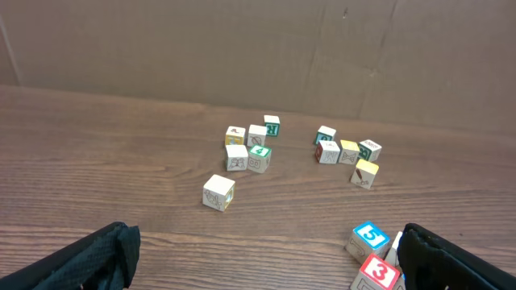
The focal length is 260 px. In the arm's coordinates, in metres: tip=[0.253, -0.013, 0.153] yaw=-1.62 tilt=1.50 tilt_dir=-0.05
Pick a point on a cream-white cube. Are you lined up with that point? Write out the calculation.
Cream-white cube: pixel (237, 154)
Where the gripper would land, going straight down: below the picture
Error right in the picture ≈ -0.015 m
Error up in the picture ≈ 0.267 m
Picture right, in the arm's axes = (cos(yaw), sin(yaw)) = (cos(-1.62), sin(-1.62)) = (-0.049, -0.999)
Picture up, in the arm's axes = (-sin(yaw), cos(yaw)) = (0.999, -0.049)
Move = error right × picture right + error up × picture up = -0.015 × (-0.049, -0.999) + 0.267 × (0.999, -0.049) = (0.267, 0.002) m
New position = tip + move = (0.253, -0.013) + (0.267, 0.002) = (0.520, -0.011) m
Length of the move = √(0.267² + 0.002²) = 0.267 m
Lined up (within 0.02 m)? 0.267 ≥ 0.02, so no
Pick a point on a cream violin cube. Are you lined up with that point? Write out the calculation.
Cream violin cube: pixel (368, 242)
Where the gripper would land, going straight down: below the picture
Error right in the picture ≈ 0.136 m
Error up in the picture ≈ 0.124 m
Picture right, in the arm's axes = (cos(yaw), sin(yaw)) = (cos(-1.62), sin(-1.62)) = (-0.049, -0.999)
Picture up, in the arm's axes = (-sin(yaw), cos(yaw)) = (0.999, -0.049)
Move = error right × picture right + error up × picture up = 0.136 × (-0.049, -0.999) + 0.124 × (0.999, -0.049) = (0.117, -0.142) m
New position = tip + move = (0.253, -0.013) + (0.117, -0.142) = (0.370, -0.155) m
Length of the move = √(0.117² + (-0.142)²) = 0.184 m
Lined up (within 0.02 m)? 0.184 ≥ 0.02, so no
